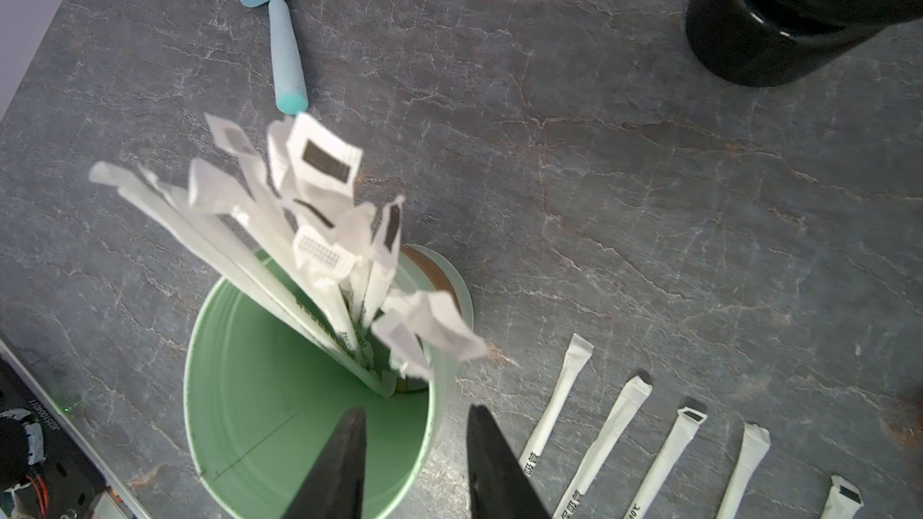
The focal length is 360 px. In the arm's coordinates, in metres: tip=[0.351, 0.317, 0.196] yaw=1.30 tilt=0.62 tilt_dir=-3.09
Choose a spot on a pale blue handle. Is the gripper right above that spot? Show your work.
Pale blue handle: at (290, 85)
Going straight down, the gripper lands at: (431, 399)
Offset right in the picture: about -0.138 m
Offset up in the picture: about 0.178 m
Picture right, in the arm's axes = (cos(yaw), sin(yaw)) = (cos(1.30), sin(1.30)) = (0.267, 0.964)
Picture up, in the arm's axes = (-sin(yaw), cos(yaw)) = (-0.964, 0.267)
Move = offset right * picture right + offset up * picture up = -0.138 * (0.267, 0.964) + 0.178 * (-0.964, 0.267) = (-0.208, -0.086) m
Goal = tip + move = (0.351, 0.317) + (-0.208, -0.086) = (0.143, 0.231) m
Distance to move = sqrt((-0.208)^2 + (-0.086)^2) = 0.225 m
Lined up (within 0.02 m)? 0.225 >= 0.02, so no
